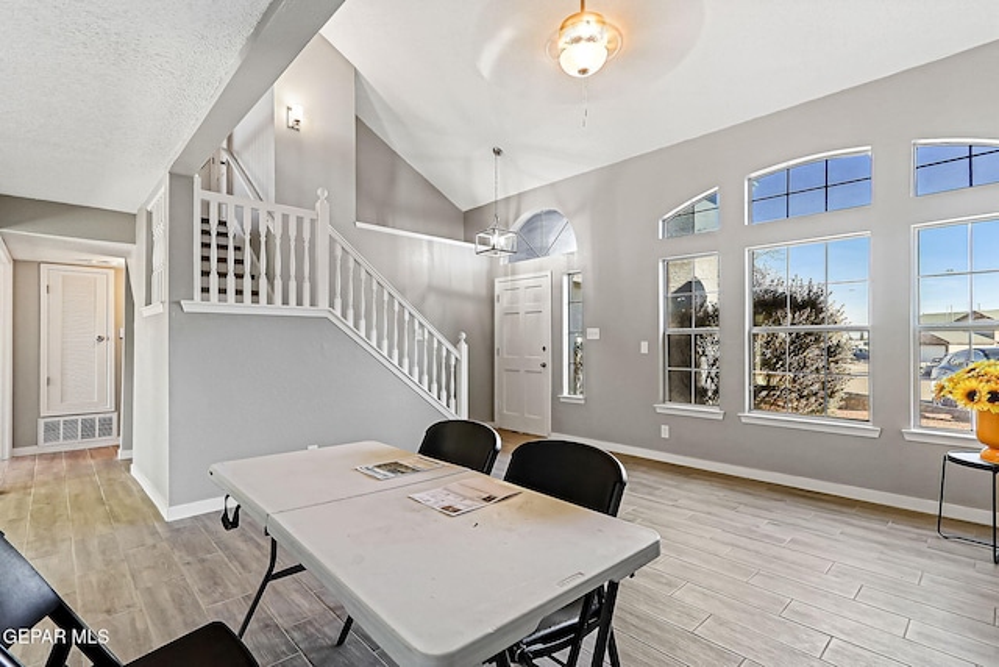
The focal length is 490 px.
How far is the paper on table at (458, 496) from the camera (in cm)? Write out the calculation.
Edges: (408, 496), (521, 490)
Physical size ≈ 38.0 cm
Size in pixels = √((521 − 408)² + (496 − 490)²) = 113 px
Distance from the camera = focal length × physical size / size in pixels = 490 × 38.0 / 113 = 164.8 cm
